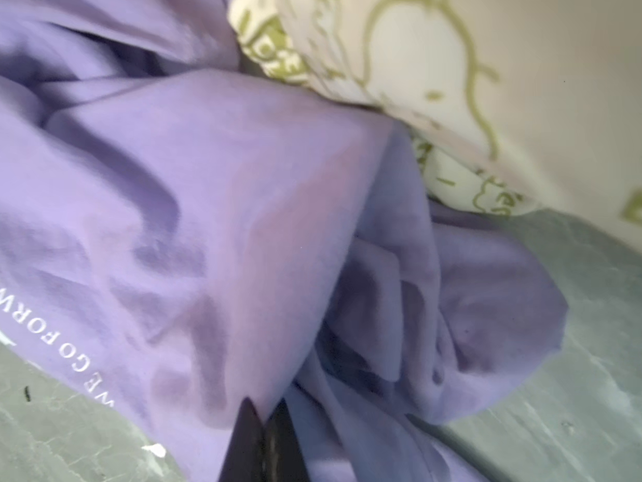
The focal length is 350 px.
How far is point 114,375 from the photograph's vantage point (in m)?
0.156

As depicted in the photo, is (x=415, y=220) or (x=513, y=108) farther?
(x=415, y=220)

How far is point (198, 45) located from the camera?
123 mm

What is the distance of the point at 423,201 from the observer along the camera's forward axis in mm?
122

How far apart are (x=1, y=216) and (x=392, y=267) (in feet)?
0.587

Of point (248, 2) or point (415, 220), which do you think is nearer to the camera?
point (248, 2)

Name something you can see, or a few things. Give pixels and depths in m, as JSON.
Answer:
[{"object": "cloth", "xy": [155, 194], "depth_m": 0.127}]

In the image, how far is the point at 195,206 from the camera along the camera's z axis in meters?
0.126

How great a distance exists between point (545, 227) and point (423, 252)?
0.212 feet

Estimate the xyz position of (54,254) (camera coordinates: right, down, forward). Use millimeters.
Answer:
(-127, 6, 148)

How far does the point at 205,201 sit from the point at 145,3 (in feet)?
0.246

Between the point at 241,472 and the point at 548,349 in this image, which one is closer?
the point at 241,472

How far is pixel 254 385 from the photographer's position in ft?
0.294

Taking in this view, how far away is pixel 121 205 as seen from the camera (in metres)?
0.125

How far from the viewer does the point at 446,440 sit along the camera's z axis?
0.177 meters

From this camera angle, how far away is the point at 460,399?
0.146m

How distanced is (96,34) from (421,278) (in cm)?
15.2

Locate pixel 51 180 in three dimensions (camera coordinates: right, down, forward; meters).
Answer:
(-0.112, -0.023, 0.128)
